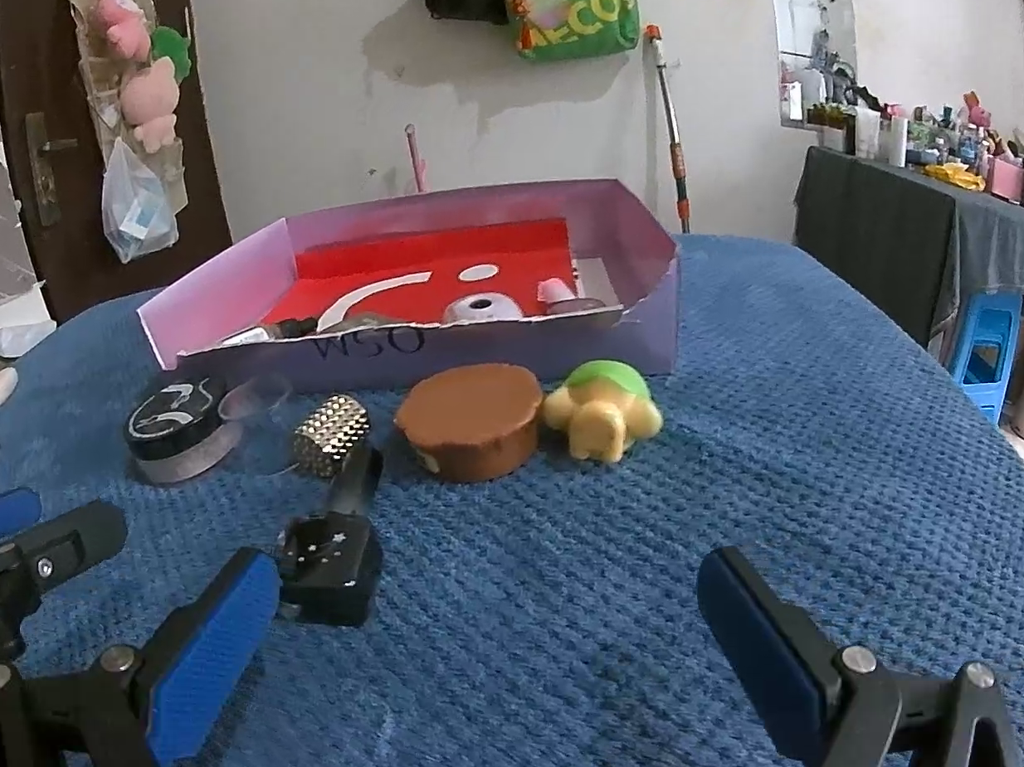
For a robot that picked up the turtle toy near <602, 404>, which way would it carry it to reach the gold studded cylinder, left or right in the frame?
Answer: left
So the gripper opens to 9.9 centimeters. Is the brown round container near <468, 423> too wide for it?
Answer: no
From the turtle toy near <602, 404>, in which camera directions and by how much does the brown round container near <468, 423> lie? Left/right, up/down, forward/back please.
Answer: 5.1 centimeters left, 0.7 centimeters down, 0.8 centimeters forward
